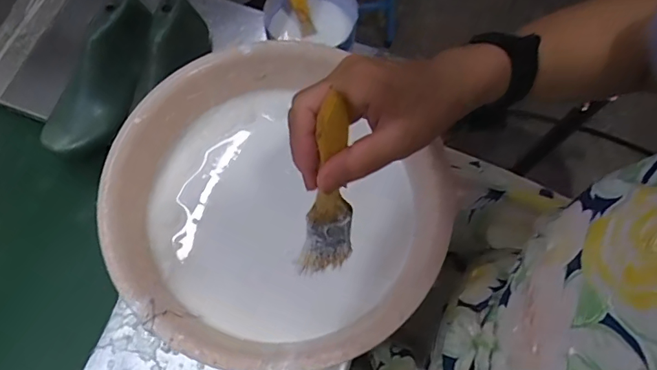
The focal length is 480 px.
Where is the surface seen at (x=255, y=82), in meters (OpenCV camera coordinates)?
(-0.076, -0.107, 0.499)

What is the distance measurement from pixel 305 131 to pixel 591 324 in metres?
0.20

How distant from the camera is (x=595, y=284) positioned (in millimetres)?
269

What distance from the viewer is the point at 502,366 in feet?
1.09

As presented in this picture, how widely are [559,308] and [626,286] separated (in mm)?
46

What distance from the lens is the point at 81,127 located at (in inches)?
21.57

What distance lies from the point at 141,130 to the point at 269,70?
13.8 cm

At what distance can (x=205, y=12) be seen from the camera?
24.79 inches

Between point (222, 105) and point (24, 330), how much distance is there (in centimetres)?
32.5

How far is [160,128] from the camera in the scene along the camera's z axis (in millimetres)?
471

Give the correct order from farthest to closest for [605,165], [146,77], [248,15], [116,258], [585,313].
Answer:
[605,165], [248,15], [146,77], [116,258], [585,313]

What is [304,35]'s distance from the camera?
0.57 meters

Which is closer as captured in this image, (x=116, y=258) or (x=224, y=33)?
(x=116, y=258)

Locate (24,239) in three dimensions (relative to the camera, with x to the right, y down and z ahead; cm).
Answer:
(-34.5, 6.1, 54.4)

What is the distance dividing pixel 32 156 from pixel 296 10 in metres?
0.36

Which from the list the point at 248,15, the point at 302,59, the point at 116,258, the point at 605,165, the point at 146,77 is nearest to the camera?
the point at 116,258

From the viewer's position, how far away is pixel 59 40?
601mm

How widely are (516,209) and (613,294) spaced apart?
0.29m

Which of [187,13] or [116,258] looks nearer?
[116,258]

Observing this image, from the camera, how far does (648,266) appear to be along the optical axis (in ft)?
0.83

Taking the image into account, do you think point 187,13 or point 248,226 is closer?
point 248,226

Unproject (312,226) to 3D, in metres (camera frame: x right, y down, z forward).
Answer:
(-0.011, 0.030, 0.345)

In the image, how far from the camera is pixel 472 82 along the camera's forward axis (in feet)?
1.12
